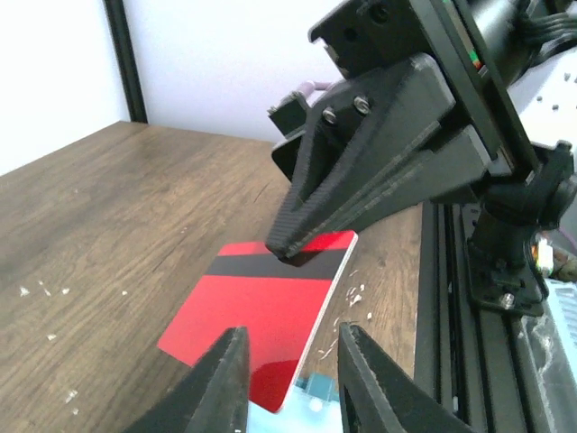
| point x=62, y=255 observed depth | 17.1 inches. |
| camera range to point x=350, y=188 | 4.6 inches. |
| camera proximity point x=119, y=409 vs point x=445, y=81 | Point x=445, y=81. |
